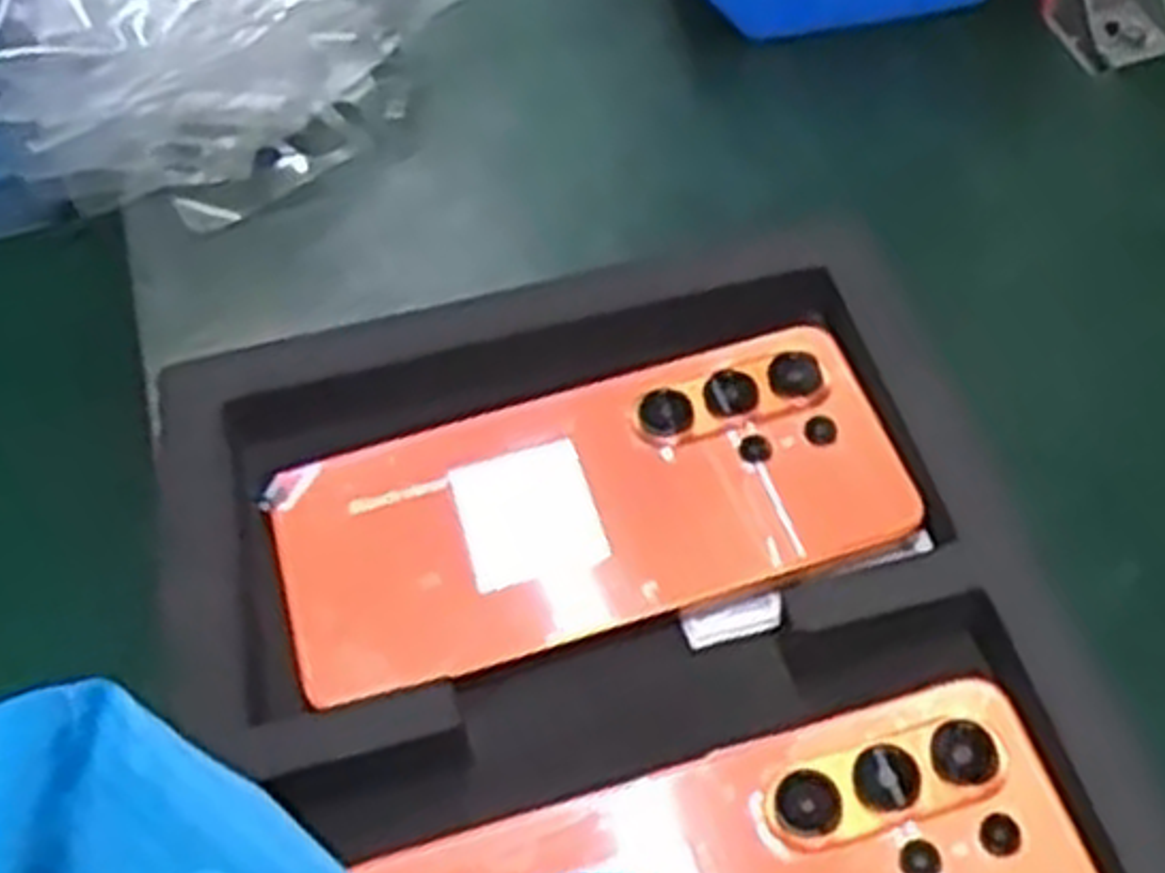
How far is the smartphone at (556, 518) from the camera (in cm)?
42.0
